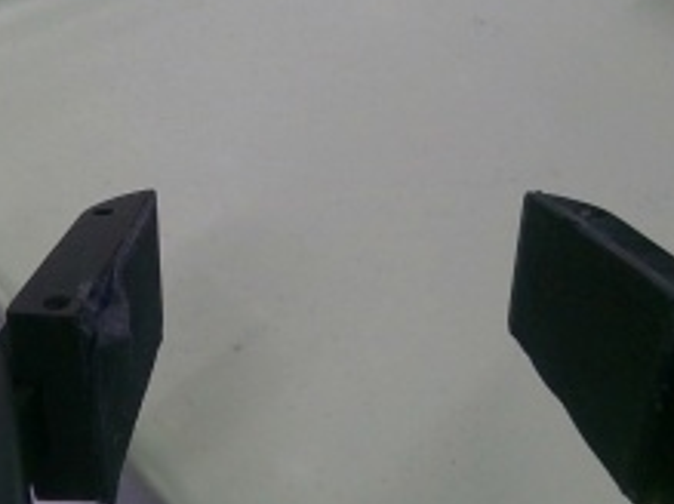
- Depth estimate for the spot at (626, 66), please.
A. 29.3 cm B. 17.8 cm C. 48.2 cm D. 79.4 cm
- A. 29.3 cm
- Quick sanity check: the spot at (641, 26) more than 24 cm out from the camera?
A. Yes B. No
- A. Yes
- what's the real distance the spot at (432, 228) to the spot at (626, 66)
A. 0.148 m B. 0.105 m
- A. 0.148 m
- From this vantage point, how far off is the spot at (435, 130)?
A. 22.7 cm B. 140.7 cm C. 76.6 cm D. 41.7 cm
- A. 22.7 cm
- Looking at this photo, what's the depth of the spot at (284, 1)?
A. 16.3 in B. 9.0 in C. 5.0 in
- B. 9.0 in
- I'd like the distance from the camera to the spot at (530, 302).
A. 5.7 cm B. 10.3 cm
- B. 10.3 cm
